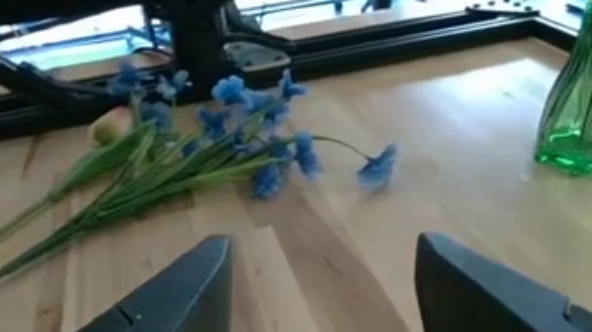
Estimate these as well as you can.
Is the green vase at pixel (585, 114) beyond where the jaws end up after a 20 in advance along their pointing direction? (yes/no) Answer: No
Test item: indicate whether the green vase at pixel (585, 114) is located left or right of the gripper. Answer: right
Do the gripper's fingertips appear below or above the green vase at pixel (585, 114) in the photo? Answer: Below
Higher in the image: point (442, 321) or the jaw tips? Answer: The jaw tips
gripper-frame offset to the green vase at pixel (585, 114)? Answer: Right by 7.9 in / down by 2.0 in / forward by 10.9 in
